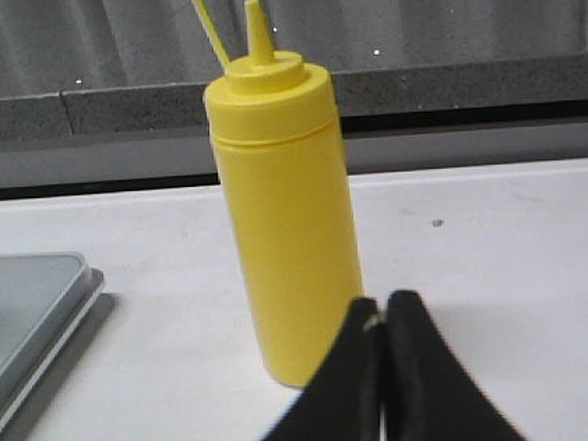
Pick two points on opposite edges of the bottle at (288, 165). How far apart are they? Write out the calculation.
True size ≈ 6.0 cm
Opposite edges: (221, 180), (344, 154)
Size in pixels = √((344 − 221)² + (180 − 154)²) = 126 px
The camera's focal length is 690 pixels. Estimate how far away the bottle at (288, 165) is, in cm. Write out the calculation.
Distance = focal length × true size / size in pixels = 690 × 6.0 / 126 = 32.9 cm
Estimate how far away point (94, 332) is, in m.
0.439
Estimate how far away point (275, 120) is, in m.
0.308
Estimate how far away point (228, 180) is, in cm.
32.6
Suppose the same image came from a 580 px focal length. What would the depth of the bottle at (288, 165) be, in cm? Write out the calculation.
Distance = focal length × true size / size in pixels = 580 × 6.0 / 126 = 27.6 cm
